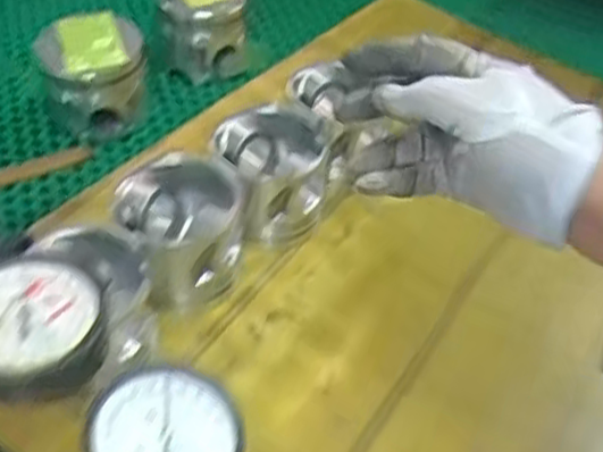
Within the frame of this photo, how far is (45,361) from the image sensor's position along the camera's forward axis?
28.2 centimetres

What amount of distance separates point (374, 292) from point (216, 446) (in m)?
0.363

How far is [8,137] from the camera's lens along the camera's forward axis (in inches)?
30.32

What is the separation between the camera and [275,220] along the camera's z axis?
638 millimetres

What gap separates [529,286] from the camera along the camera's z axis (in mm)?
638

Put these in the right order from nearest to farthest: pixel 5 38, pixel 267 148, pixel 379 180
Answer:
pixel 379 180, pixel 267 148, pixel 5 38

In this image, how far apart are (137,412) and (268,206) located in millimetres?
350

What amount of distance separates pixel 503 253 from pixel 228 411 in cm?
37.1

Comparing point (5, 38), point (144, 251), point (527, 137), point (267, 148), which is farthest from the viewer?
point (5, 38)

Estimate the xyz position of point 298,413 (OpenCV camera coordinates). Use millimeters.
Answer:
(-2, 126, 554)

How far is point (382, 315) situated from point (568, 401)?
0.146 m

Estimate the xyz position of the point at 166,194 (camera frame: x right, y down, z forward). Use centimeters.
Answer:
(-10.3, -2.4, 63.4)

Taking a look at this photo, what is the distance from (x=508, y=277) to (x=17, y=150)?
1.467 ft

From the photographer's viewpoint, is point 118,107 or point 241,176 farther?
point 118,107

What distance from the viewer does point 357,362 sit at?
0.579 m

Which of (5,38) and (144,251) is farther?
(5,38)

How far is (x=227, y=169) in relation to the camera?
2.065ft

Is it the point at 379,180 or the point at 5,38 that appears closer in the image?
the point at 379,180

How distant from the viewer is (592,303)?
623mm

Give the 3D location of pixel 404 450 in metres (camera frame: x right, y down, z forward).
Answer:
(0.068, 0.148, 0.541)

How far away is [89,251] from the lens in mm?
584

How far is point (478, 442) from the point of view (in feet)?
1.795

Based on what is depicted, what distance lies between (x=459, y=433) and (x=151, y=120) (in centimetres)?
42.6
